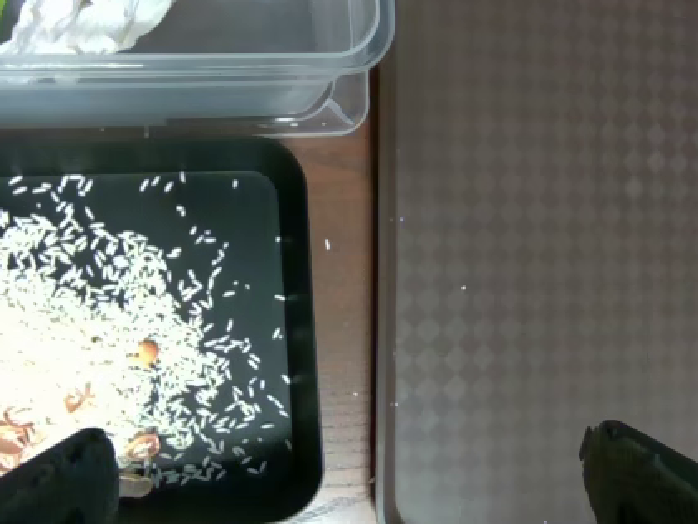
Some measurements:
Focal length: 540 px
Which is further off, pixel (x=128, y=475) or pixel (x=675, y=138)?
Looks like pixel (x=675, y=138).
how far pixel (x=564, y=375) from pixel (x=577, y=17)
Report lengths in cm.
Roughly 22.8 cm in a straight line.
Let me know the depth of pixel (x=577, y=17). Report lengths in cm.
That's 34.3 cm.
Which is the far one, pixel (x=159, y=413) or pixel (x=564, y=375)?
Pixel (x=564, y=375) sits farther back.
